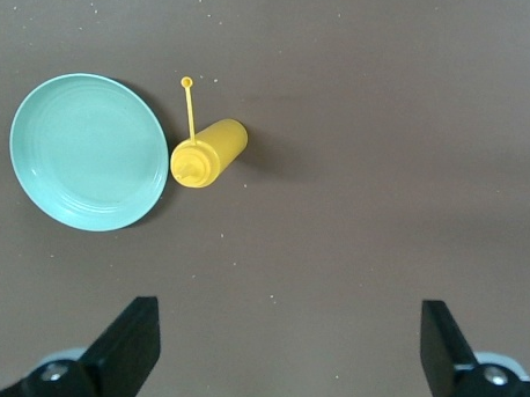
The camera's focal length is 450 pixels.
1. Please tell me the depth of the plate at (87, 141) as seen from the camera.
about 56.3 centimeters
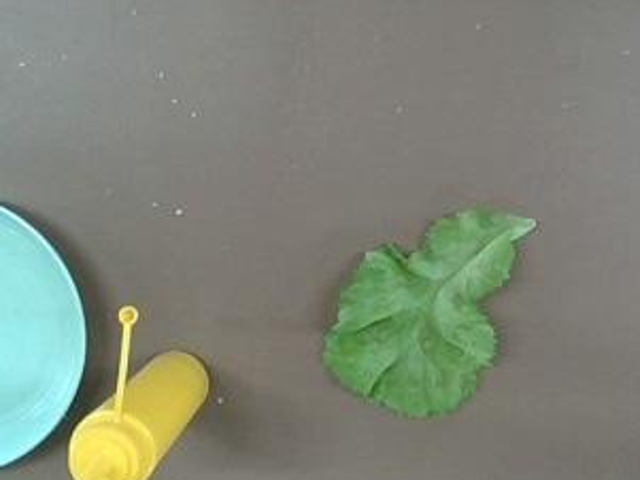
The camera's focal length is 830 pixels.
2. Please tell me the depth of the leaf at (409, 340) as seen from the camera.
about 57.3 centimeters
